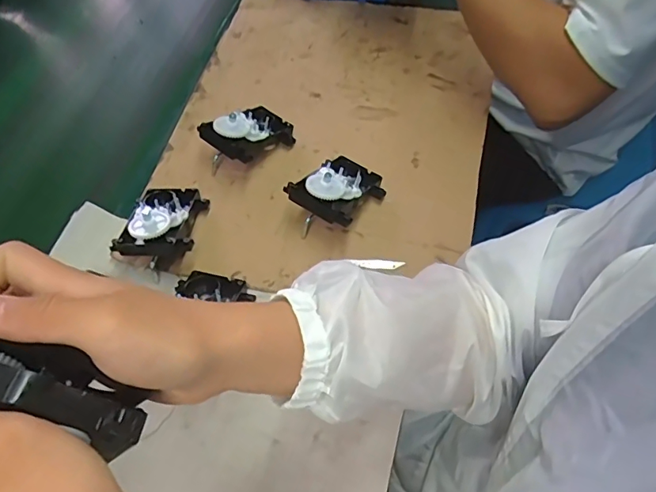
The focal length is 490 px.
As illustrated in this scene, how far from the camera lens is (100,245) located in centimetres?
53.9

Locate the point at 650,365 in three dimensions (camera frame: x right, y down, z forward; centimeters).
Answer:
(15.2, 5.6, 22.9)

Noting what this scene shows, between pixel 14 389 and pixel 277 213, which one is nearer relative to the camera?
pixel 14 389

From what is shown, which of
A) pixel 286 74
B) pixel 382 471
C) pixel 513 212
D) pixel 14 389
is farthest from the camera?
pixel 513 212

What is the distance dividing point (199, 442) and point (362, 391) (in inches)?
8.25

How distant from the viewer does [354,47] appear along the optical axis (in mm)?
723

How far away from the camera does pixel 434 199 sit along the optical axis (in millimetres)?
568

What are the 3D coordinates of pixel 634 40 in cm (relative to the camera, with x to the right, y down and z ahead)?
(30.0, -20.1, 47.6)

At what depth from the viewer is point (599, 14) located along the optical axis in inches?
18.38

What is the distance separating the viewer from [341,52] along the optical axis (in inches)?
28.19

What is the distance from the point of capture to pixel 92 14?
1.18m

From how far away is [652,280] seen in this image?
0.23 m

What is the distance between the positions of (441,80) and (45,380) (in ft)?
1.99

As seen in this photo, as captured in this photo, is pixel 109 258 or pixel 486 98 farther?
pixel 486 98

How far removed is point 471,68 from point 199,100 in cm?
37.2

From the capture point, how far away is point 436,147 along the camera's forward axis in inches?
24.06

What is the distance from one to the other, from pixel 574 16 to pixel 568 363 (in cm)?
37.8

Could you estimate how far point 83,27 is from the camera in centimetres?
117.0

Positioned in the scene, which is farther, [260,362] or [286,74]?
[286,74]

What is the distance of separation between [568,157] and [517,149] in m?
0.08

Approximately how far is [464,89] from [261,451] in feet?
1.72

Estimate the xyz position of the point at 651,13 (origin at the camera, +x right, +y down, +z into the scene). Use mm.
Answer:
(311, -224, 467)

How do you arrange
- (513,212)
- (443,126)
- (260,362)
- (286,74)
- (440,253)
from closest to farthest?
(260,362), (440,253), (443,126), (286,74), (513,212)
